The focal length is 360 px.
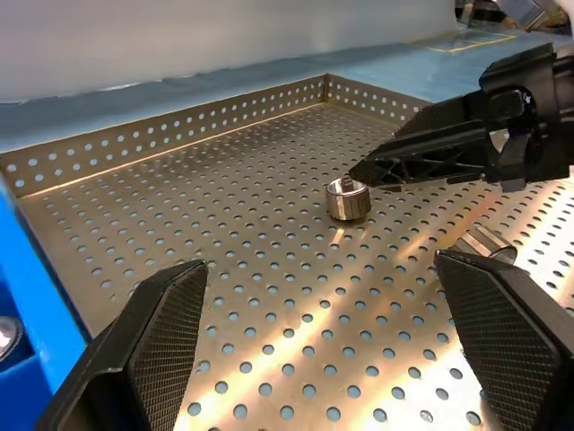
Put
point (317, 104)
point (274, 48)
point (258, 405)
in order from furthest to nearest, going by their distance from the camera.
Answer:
point (274, 48) → point (317, 104) → point (258, 405)

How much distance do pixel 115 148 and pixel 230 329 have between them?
229mm

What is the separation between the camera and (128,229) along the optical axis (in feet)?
0.894

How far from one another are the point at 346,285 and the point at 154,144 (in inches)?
9.87

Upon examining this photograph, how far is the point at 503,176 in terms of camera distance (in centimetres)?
17.5

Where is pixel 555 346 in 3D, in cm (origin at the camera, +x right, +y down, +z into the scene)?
(4.7, 2.2, 6.1)

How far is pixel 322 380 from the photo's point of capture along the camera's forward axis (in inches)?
7.17

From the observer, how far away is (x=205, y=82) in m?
0.558

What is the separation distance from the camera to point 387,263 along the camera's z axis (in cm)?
25.2

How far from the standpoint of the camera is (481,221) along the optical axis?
29.3cm

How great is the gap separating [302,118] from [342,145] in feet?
0.294

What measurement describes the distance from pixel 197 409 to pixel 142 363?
0.411 ft

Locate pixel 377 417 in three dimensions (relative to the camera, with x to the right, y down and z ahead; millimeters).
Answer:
(44, 97, 171)

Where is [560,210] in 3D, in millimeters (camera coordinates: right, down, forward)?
(240, -7, 307)

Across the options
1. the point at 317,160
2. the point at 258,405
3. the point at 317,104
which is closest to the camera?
the point at 258,405

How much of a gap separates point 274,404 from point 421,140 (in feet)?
0.525

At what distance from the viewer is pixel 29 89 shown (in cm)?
45.2

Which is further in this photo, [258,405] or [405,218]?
[405,218]

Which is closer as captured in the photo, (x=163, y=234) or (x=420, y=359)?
(x=420, y=359)

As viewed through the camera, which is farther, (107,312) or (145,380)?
(107,312)

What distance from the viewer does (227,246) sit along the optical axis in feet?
0.862

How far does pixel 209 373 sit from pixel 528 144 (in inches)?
7.80

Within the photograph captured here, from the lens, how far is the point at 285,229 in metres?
0.280
